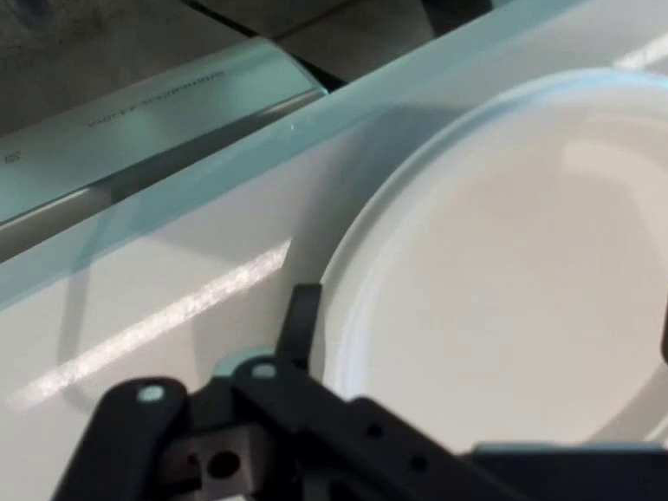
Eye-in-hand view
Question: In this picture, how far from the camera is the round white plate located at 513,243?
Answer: roughly 250mm

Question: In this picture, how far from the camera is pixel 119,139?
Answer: roughly 263mm

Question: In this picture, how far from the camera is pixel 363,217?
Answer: roughly 220mm

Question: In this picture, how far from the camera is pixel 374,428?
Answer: roughly 93mm

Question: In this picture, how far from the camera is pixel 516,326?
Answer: roughly 270mm

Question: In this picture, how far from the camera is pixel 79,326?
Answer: roughly 212mm

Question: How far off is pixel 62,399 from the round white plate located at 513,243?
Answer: roughly 173mm

